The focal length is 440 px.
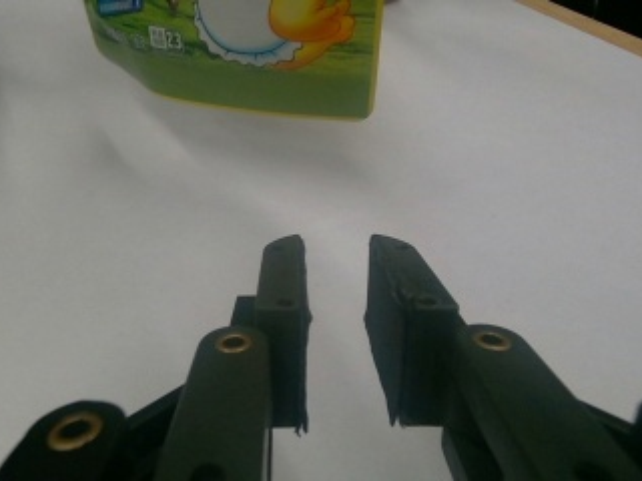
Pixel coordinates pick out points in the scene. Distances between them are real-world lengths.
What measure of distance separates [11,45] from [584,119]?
1.309 feet

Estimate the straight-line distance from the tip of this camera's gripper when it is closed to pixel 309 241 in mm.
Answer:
88

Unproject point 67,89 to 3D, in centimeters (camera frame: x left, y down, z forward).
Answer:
(16.2, -9.7, 26.8)

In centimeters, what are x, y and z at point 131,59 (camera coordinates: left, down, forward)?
(9.1, -8.8, 20.4)

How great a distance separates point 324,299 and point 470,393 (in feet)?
0.38

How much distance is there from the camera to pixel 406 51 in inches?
13.37

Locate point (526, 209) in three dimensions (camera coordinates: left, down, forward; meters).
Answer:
(-0.104, -0.016, 0.227)

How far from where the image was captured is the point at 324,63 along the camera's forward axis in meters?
0.19

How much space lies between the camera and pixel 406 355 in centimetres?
7.7

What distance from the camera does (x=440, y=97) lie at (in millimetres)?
296

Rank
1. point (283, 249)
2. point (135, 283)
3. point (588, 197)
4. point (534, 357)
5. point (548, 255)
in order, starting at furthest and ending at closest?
point (588, 197)
point (548, 255)
point (135, 283)
point (283, 249)
point (534, 357)

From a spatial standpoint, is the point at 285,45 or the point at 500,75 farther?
the point at 500,75

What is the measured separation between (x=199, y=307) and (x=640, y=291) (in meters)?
0.19

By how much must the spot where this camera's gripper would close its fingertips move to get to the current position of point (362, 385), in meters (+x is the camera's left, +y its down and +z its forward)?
(-0.012, 0.046, 0.045)

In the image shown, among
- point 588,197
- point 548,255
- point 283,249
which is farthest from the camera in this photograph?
point 588,197

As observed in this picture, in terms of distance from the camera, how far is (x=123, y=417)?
6.0cm

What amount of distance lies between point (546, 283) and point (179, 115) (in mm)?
216

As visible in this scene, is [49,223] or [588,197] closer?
[49,223]

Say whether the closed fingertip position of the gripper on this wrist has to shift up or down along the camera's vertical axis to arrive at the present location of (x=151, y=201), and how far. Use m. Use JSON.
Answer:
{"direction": "up", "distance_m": 0.026}

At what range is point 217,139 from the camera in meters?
0.25

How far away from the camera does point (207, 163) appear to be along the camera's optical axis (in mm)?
231

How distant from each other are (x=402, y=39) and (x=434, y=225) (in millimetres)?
210

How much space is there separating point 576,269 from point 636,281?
26 mm

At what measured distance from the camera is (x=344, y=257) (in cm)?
19.6

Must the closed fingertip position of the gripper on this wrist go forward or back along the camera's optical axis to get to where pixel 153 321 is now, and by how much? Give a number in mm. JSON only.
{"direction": "forward", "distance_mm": 54}

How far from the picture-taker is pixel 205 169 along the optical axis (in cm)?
22.8

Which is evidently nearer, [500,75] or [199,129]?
[199,129]
